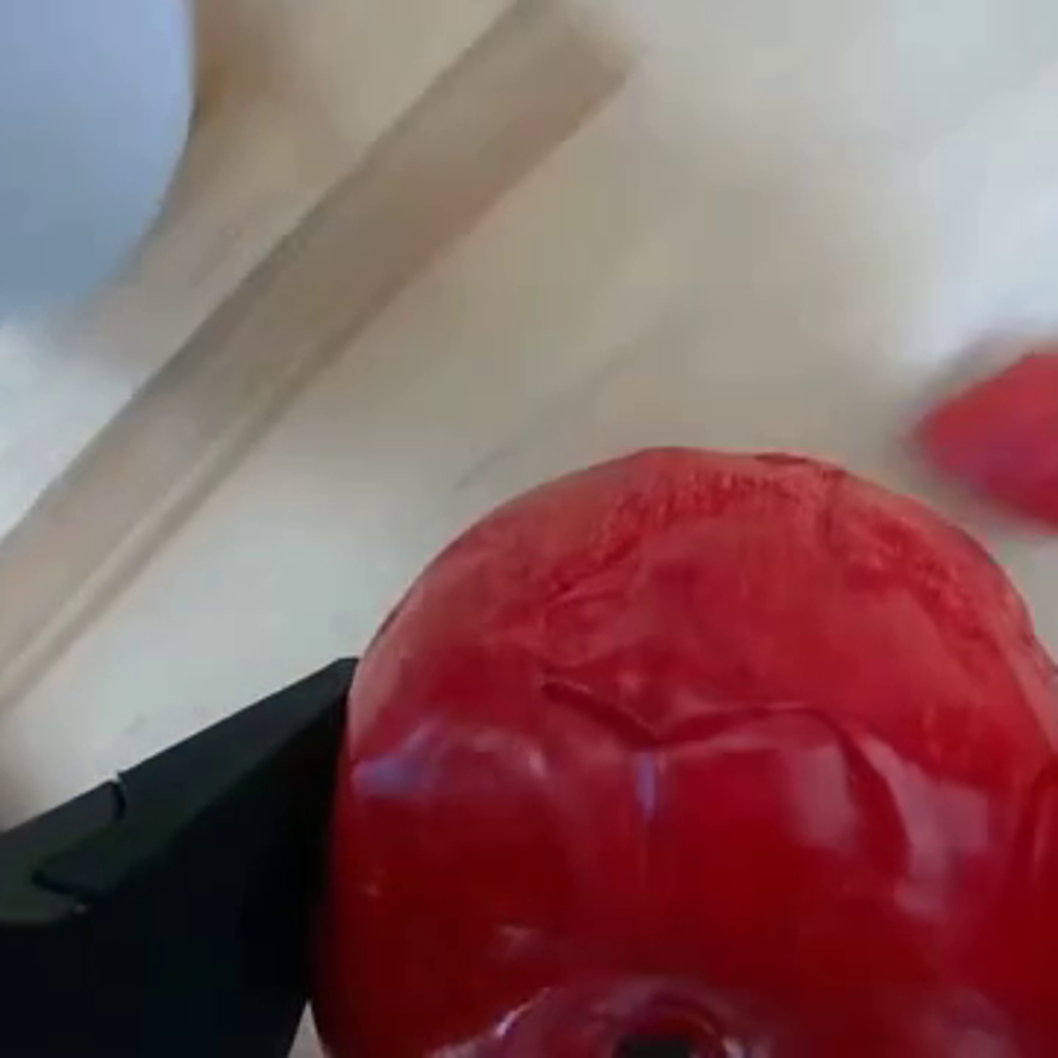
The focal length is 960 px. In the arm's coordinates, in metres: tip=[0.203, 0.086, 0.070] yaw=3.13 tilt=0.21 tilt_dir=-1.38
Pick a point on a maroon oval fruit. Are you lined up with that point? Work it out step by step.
Maroon oval fruit: pixel (712, 839)
Going straight down, the gripper lands at: (707, 703)
Offset right in the picture: about -0.002 m
Offset up in the picture: about 0.004 m
Picture right, in the arm's axes = (cos(yaw), sin(yaw)) = (cos(3.13), sin(3.13)) = (-1.000, 0.012)
Picture up, in the arm's axes = (-sin(yaw), cos(yaw)) = (-0.012, -1.000)
Move = offset right * picture right + offset up * picture up = -0.002 * (-1.000, 0.012) + 0.004 * (-0.012, -1.000) = (0.002, -0.004) m
Target = tip + move = (0.203, 0.086) + (0.002, -0.004) = (0.205, 0.082) m
Distance to move = sqrt(0.002^2 + (-0.004)^2) = 0.004 m
Lined up (within 0.02 m)? 0.004 < 0.02, so yes
